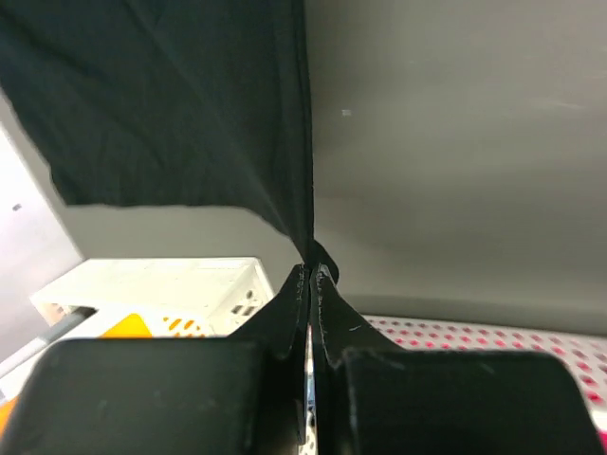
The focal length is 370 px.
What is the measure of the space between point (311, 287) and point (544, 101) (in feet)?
0.570

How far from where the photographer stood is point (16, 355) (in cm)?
38.0

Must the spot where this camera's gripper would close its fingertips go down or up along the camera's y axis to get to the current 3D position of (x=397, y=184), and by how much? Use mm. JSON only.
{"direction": "up", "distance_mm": 50}

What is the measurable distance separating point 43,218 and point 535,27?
590 mm

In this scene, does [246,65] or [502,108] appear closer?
[502,108]

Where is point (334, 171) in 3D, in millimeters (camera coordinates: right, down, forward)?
(20, -43, 280)

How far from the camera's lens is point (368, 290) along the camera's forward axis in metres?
0.325

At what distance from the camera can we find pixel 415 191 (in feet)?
0.846

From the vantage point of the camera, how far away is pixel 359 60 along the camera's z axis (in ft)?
0.760

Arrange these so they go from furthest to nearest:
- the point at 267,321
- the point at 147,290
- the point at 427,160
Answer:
the point at 147,290 > the point at 427,160 > the point at 267,321

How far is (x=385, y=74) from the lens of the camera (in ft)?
0.751

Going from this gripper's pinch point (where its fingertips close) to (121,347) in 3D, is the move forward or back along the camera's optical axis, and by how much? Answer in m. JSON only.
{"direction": "back", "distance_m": 0.115}

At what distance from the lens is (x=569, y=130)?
0.200 metres

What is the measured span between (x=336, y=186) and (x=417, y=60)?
4.15 inches

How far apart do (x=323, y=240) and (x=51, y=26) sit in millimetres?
311

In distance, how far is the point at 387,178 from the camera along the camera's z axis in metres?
0.263

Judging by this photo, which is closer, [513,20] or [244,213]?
[513,20]

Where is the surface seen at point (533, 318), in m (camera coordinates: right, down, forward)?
(0.163, 0.066, 0.265)

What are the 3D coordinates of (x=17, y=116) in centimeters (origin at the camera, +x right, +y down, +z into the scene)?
(-33.0, -12.7, 41.5)

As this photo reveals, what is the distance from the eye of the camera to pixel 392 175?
261 mm

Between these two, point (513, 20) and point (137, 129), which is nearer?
point (513, 20)

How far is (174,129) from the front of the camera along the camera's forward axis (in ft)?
1.075

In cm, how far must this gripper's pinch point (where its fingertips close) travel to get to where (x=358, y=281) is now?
18.2

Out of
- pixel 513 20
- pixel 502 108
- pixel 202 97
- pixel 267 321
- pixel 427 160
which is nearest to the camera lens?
pixel 267 321

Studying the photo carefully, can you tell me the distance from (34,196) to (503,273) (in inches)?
22.56

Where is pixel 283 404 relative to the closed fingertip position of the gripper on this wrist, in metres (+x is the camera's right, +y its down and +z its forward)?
(-0.005, 0.007, -0.094)

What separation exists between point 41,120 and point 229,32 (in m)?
0.290
